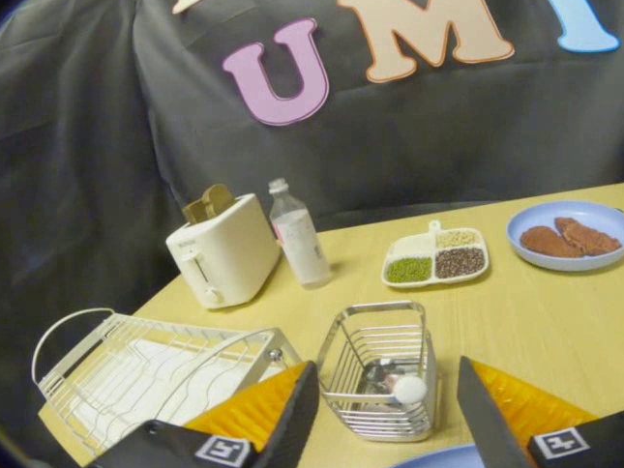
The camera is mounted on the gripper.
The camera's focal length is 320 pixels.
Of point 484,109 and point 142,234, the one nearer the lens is point 484,109.
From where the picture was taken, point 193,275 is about 54.4 cm away.
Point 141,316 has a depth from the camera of 71.1 cm.
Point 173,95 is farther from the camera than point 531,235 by 53.1 cm.
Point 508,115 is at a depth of 58.3 cm.
